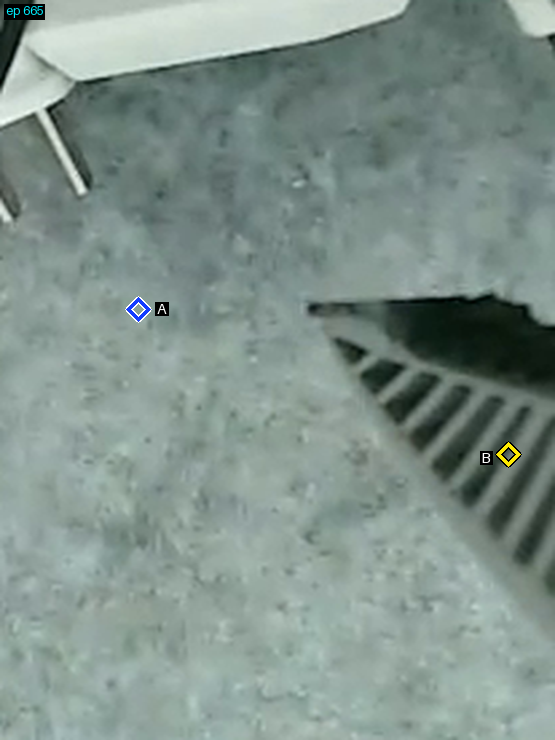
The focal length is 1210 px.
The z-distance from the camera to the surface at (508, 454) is 0.10 meters.
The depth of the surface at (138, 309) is 0.18 meters.
